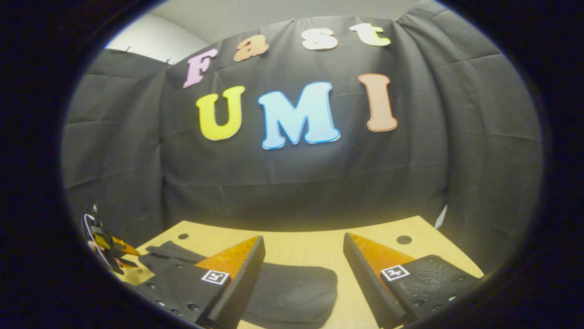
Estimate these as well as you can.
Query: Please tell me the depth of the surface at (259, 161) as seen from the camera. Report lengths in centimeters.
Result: ~69.7 cm
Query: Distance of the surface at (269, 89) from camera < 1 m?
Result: yep
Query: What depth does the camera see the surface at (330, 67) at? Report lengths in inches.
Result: ~24.2 in
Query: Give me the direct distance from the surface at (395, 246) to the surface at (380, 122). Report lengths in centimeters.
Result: ~54.6 cm
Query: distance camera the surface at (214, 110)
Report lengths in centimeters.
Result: ~72.9 cm
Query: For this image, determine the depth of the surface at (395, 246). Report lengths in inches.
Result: ~14.3 in
